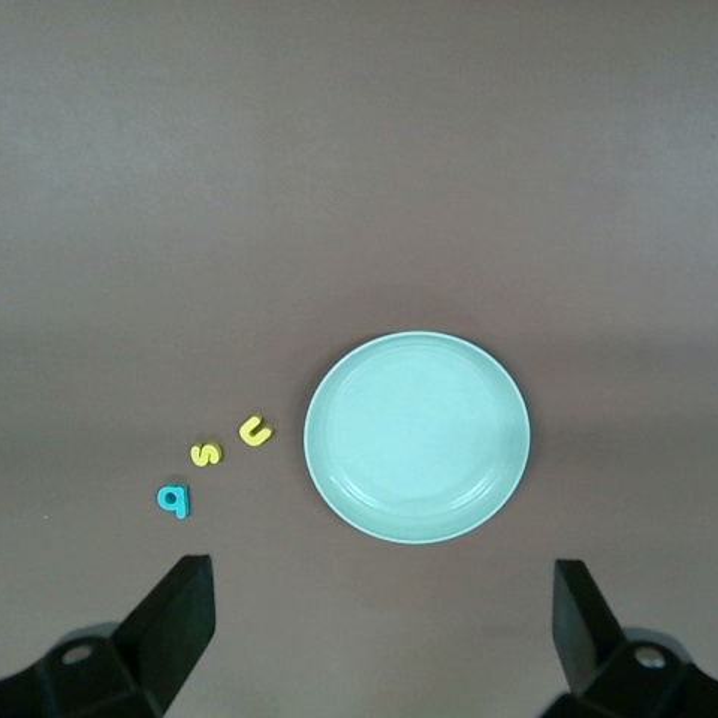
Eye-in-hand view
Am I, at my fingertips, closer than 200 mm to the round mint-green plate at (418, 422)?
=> no
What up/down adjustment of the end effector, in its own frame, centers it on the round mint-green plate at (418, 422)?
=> down: 38 mm
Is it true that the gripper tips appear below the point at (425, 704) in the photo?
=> no
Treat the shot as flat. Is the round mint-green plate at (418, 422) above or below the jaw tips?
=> above
